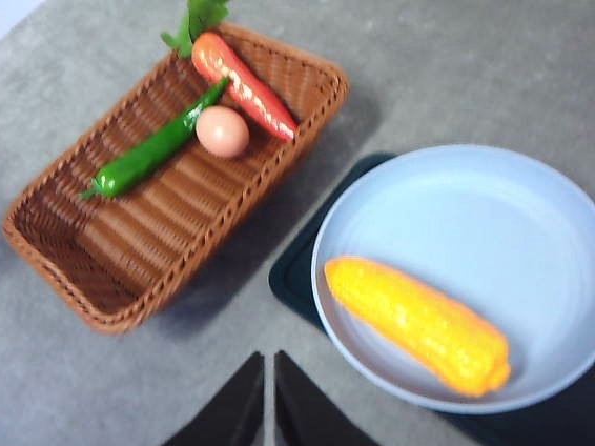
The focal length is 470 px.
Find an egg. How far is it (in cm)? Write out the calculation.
Pixel: (223, 130)
Edge pixels: (203, 112), (242, 151)
Apparent size = √((242 - 203)² + (151 - 112)²) = 55 px
Actual size ≈ 5.0 cm
Distance from the camera = focal length × actual size / apparent size = 470 × 5.0 / 55 = 42.7 cm
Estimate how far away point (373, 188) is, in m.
0.392
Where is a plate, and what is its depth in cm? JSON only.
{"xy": [458, 221], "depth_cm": 37.2}
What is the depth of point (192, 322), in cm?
39.3
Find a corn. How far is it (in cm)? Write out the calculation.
Pixel: (417, 325)
Edge pixels: (339, 256), (505, 382)
Apparent size = √((505 - 339)² + (382 - 256)²) = 208 px
Actual size ≈ 13.2 cm
Distance from the camera = focal length × actual size / apparent size = 470 × 13.2 / 208 = 29.8 cm
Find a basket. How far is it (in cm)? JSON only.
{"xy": [102, 263], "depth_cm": 43.6}
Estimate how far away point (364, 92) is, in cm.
47.1
